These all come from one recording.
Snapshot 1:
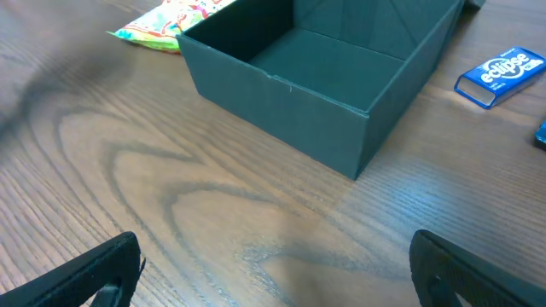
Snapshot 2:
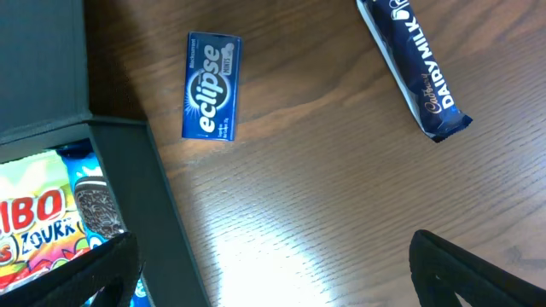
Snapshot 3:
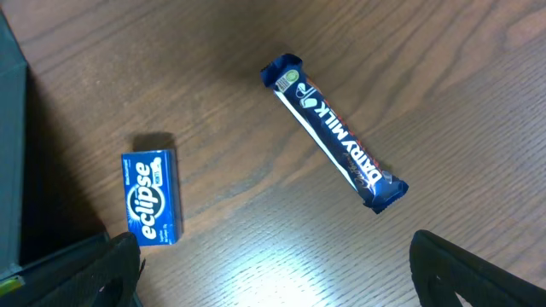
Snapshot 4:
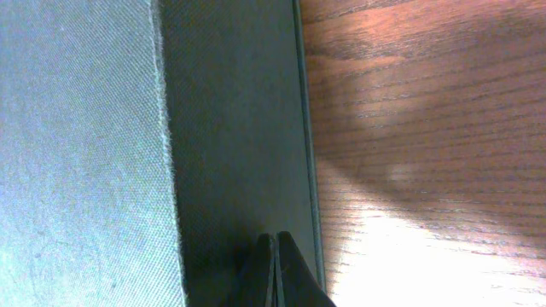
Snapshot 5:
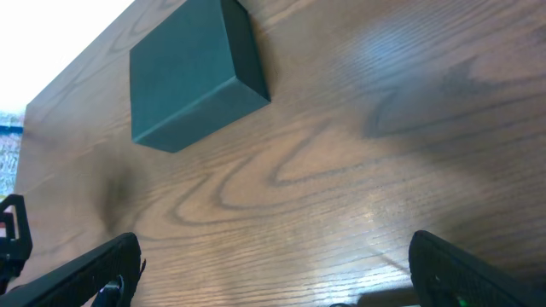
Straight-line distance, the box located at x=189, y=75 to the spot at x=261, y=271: 27.1 centimeters.
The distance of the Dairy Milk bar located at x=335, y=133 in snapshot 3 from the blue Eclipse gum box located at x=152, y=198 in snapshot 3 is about 15.3 centimeters.
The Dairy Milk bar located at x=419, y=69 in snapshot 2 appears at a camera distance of 21.0 centimeters.
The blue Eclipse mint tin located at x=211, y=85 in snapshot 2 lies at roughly 20.2 centimeters from the camera.
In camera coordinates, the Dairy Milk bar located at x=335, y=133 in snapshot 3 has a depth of 20.9 centimeters.
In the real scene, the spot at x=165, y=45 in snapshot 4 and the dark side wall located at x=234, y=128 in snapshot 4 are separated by 2.9 centimeters, point to point.
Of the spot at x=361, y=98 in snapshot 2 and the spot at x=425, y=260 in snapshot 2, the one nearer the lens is the spot at x=425, y=260 in snapshot 2.
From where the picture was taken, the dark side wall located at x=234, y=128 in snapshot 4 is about 8.2 centimeters away.
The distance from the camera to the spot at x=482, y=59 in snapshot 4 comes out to 9.7 centimeters.
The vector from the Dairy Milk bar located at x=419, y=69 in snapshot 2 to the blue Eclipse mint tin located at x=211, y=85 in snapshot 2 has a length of 15.7 centimeters.
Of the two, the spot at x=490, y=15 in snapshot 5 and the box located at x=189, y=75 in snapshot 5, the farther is the box located at x=189, y=75 in snapshot 5.
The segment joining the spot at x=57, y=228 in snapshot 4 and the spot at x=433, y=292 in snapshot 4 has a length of 14.3 centimeters.
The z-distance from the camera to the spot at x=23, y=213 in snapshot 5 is 35.9 centimeters.
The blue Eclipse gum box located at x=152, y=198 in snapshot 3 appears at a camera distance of 22.2 centimeters.
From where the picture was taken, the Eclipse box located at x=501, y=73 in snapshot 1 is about 26.3 centimeters away.
